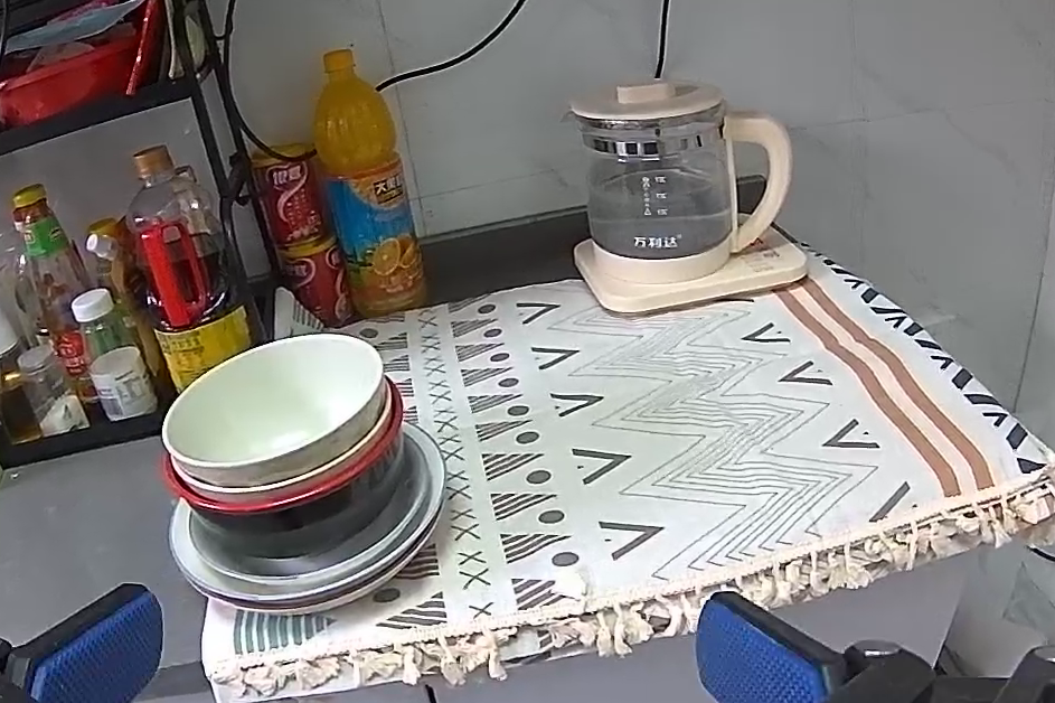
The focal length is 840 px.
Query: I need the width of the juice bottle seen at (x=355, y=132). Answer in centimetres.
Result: I'd put it at 7.6 centimetres.
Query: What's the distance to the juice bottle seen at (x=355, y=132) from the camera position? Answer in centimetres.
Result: Its depth is about 77.1 centimetres.
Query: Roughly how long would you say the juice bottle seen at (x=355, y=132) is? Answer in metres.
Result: That's around 0.273 metres.
